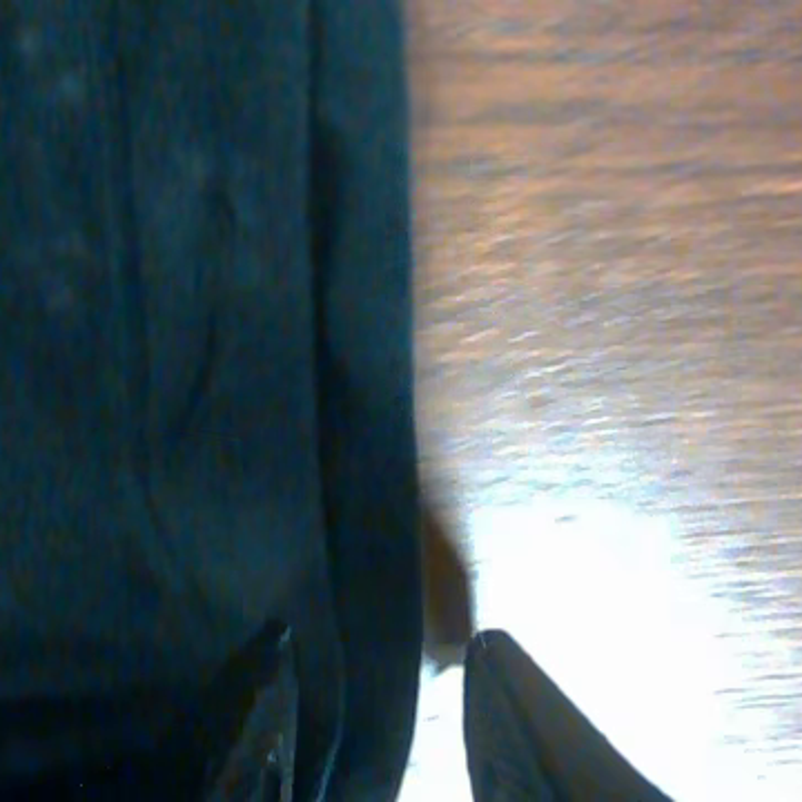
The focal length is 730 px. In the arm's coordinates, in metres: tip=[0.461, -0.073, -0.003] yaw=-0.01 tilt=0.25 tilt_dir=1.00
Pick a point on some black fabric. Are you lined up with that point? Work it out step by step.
Black fabric: at (45, 431)
Going straight down, the gripper lands at: (375, 655)
Error right in the image ≈ -0.039 m
Error up in the image ≈ 0.032 m
Image right, in the arm's axes = (cos(yaw), sin(yaw)) = (cos(-0.01), sin(-0.01)) = (1.000, -0.010)
Image up, in the arm's axes = (-sin(yaw), cos(yaw)) = (0.010, 1.000)
Move = error right · image right + error up · image up = -0.039 · (1.000, -0.010) + 0.032 · (0.010, 1.000) = (-0.039, 0.032) m
Target = tip + move = (0.461, -0.073) + (-0.039, 0.032) = (0.422, -0.041) m
Distance to move = √((-0.039)² + 0.032²) = 0.050 m
Lined up (within 0.02 m)? 0.050 ≥ 0.02, so no
